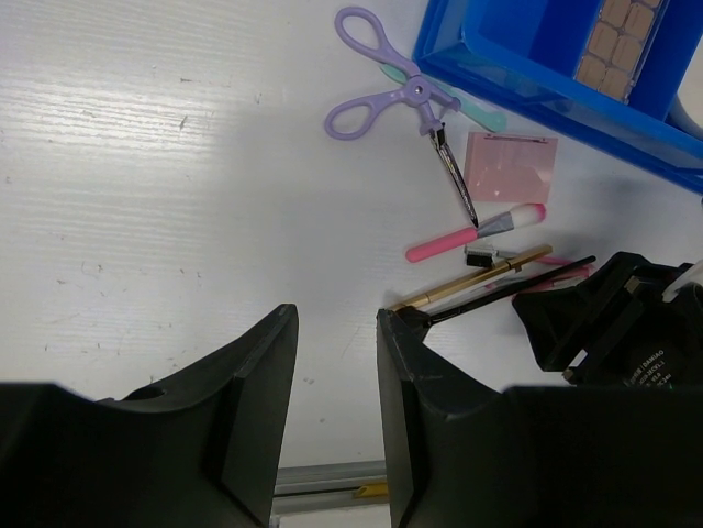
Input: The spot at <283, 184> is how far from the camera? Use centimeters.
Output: 30.0 cm.
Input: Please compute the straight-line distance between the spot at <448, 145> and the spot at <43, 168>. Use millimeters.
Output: 268 mm.
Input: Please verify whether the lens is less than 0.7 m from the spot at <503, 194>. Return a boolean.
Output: True
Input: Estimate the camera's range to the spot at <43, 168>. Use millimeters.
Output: 261 mm.
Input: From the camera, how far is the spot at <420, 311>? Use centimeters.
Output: 35.0 cm.
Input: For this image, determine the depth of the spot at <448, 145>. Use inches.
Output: 12.5 in.
